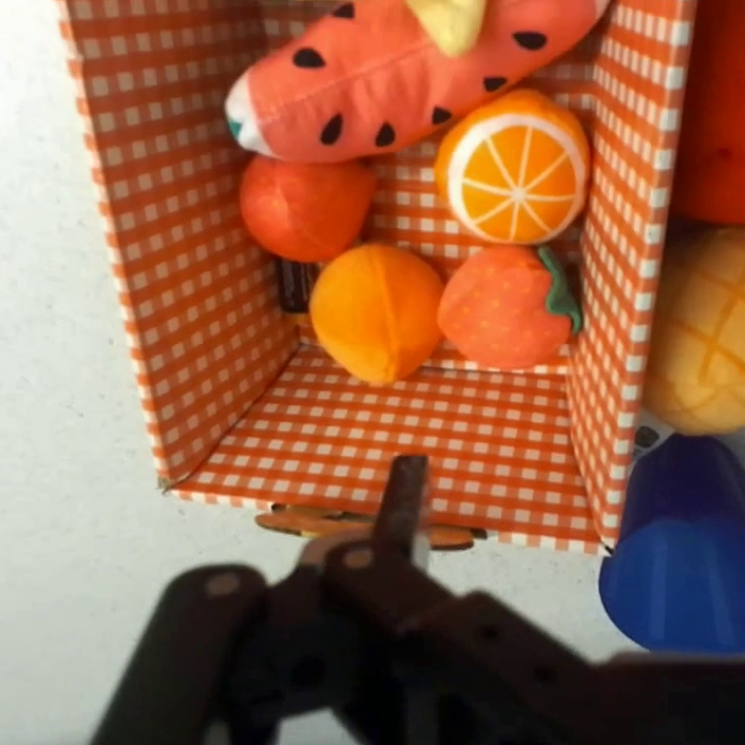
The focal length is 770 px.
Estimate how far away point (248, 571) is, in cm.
11.2
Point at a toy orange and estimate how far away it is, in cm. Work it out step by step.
Location: (512, 161)
Edge pixels: (454, 213), (582, 129)
Apparent size = sqrt((582 - 454)^2 + (213 - 129)^2) = 153 px
Physical size: about 5.5 cm
Distance = focal length * physical size / apparent size = 770 * 5.5 / 153 = 27.7 cm
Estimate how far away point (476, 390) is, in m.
0.353
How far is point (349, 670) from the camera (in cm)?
11.7
